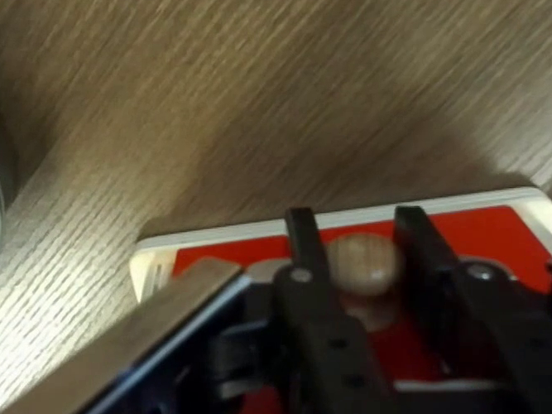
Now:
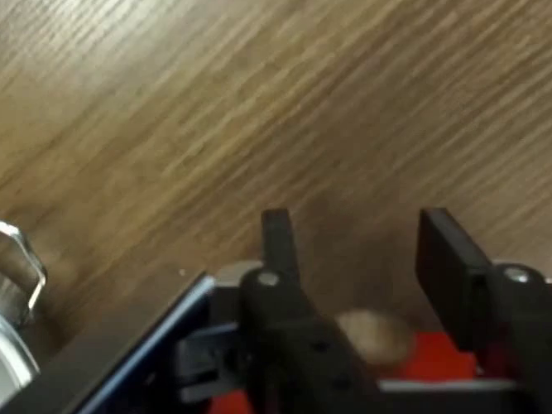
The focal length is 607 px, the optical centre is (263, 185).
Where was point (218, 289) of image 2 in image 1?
on the gripper
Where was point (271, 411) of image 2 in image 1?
on the gripper
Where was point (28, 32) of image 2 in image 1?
out of view
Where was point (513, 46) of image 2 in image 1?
out of view
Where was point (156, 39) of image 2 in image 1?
out of view
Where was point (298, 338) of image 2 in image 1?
on the gripper
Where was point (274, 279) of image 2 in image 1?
on the gripper
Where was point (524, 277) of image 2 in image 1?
on the gripper
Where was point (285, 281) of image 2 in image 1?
on the gripper
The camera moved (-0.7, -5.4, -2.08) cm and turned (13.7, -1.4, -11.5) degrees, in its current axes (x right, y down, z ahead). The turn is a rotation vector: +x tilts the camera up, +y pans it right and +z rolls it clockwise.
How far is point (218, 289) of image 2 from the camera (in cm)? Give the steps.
Match in image 1: it moves with the camera, so can't triangulate
Depth by eye ≈ 13.1 cm
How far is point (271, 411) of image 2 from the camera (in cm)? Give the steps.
Match in image 1: it moves with the camera, so can't triangulate
Depth by eye ≈ 10.7 cm
